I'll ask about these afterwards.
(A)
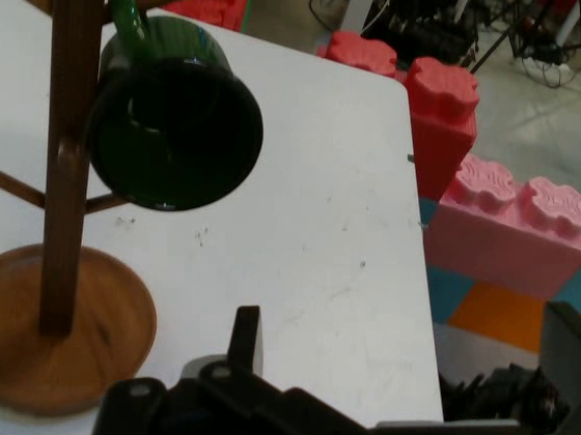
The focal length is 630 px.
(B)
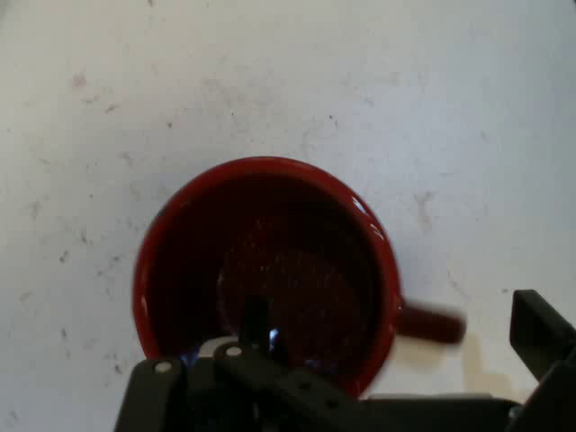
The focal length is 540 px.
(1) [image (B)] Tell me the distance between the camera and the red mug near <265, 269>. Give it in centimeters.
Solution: I'd say 26.6 cm.
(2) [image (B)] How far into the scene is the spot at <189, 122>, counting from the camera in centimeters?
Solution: 30.4 cm from the camera.
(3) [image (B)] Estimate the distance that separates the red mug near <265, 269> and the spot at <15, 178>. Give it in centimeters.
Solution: About 16.0 cm.
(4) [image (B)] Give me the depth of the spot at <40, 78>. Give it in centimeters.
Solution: Around 32.1 cm.
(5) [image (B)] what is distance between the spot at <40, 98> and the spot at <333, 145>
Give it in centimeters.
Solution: They're about 17.3 cm apart.
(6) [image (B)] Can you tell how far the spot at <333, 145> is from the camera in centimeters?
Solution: Somewhere near 29.0 cm.
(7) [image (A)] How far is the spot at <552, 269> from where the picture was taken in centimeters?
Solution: About 124.5 cm from the camera.
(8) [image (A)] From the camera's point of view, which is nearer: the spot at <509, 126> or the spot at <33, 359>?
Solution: It looks like the spot at <33, 359> is nearer.
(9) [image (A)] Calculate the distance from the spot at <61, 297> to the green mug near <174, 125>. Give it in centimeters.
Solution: My estimate is 14.9 cm.
